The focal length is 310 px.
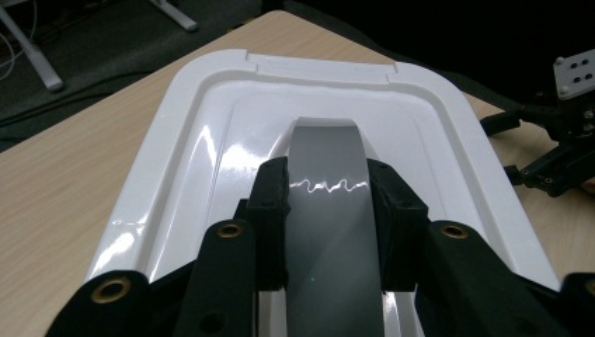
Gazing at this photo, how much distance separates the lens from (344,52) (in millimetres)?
499

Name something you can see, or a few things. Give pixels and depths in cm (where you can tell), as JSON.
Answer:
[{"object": "handle", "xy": [327, 232], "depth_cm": 9.0}, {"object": "glossy lid", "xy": [202, 148]}]

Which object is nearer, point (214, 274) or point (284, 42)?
point (214, 274)

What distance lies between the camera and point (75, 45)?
1695 millimetres

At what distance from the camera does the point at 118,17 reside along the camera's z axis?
1.875 metres

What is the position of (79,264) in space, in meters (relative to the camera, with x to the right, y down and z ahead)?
(-0.215, 0.094, 0.297)

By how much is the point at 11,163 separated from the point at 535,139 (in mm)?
654

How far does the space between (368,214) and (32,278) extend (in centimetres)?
35.1

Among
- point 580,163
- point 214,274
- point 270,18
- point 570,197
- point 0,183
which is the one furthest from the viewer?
point 270,18

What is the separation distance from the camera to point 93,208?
1.096ft

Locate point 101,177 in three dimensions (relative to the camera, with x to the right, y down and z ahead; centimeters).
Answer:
(-23.2, 1.1, 35.9)

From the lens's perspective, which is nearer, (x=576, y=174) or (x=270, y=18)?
(x=576, y=174)

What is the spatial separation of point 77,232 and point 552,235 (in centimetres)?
48.9

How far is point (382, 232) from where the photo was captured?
0.084 m

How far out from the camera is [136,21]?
184.3cm

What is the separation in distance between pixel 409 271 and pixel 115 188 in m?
0.359

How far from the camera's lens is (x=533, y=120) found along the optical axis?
1.111 feet

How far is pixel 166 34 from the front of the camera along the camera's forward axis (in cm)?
175.3
